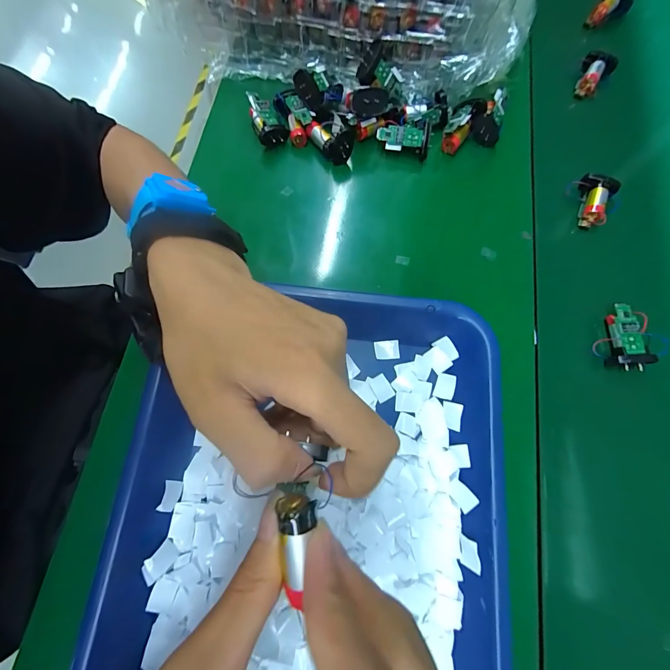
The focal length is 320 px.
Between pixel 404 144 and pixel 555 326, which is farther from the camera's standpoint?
pixel 555 326

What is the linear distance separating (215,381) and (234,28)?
15.22 inches

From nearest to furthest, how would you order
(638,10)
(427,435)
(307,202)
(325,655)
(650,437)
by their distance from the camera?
1. (325,655)
2. (427,435)
3. (307,202)
4. (638,10)
5. (650,437)

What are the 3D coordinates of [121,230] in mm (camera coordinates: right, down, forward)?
(-287, -140, 436)

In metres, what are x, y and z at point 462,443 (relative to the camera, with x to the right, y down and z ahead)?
(0.093, 0.080, 0.238)

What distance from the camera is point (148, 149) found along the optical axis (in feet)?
0.927

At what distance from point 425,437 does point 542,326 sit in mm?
500

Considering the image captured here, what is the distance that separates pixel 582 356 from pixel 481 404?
44.3cm

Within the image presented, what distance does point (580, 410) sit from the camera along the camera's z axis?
517mm

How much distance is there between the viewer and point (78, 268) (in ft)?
1.457

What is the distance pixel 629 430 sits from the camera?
488mm

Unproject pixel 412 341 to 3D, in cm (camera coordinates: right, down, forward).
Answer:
(6.5, 0.5, 27.3)

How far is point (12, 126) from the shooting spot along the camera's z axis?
0.215 meters

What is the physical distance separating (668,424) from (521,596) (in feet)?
1.069

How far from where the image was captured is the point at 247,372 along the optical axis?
130mm

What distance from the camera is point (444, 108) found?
33.2 centimetres

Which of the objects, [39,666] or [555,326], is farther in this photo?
[555,326]

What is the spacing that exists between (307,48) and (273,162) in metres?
0.114

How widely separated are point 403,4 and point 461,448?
0.374m

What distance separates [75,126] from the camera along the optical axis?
0.248 meters

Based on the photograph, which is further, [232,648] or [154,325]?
[154,325]

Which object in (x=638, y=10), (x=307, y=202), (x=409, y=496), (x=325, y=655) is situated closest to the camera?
(x=325, y=655)

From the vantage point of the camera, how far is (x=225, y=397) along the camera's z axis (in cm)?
13.3
